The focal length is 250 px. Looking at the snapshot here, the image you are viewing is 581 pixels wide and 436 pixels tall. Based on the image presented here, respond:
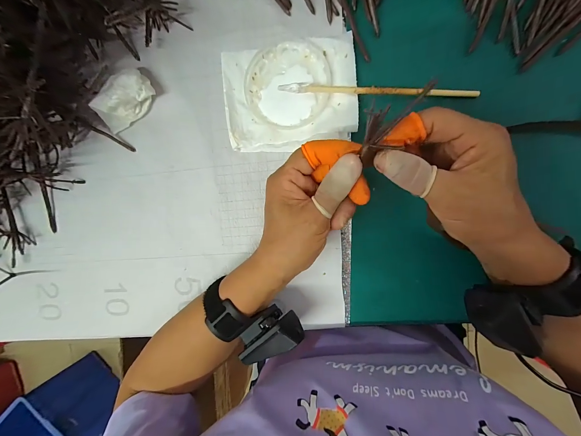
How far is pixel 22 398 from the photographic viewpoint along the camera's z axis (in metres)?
0.881

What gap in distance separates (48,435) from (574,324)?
152.7 cm

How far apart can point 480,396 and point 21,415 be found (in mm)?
1410

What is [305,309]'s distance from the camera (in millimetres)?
281

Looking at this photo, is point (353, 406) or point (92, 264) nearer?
point (353, 406)

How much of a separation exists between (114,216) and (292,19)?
0.989 ft

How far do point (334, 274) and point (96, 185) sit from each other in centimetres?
30.4

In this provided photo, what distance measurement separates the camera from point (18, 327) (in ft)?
1.087

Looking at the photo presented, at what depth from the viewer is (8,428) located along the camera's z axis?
0.869 meters

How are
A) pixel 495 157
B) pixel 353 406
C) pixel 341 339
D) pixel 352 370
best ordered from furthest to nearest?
pixel 341 339, pixel 352 370, pixel 353 406, pixel 495 157

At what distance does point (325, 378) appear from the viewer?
22.2cm

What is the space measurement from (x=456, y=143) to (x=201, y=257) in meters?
0.270

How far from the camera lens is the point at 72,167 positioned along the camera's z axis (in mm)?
306

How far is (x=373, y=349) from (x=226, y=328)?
0.160m

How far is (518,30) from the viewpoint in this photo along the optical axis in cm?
22.8

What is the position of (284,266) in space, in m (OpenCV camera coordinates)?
(-0.005, 0.039, 0.200)

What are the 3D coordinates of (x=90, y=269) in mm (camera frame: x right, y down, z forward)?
(-254, 66, 315)

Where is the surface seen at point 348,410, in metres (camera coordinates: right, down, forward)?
(0.045, 0.150, 0.193)

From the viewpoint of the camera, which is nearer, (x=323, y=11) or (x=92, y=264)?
(x=323, y=11)

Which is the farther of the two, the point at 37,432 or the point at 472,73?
the point at 37,432

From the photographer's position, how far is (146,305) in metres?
0.306

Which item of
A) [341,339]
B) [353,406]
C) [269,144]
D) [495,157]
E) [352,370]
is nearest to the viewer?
[495,157]

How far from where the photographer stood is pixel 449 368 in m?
0.217
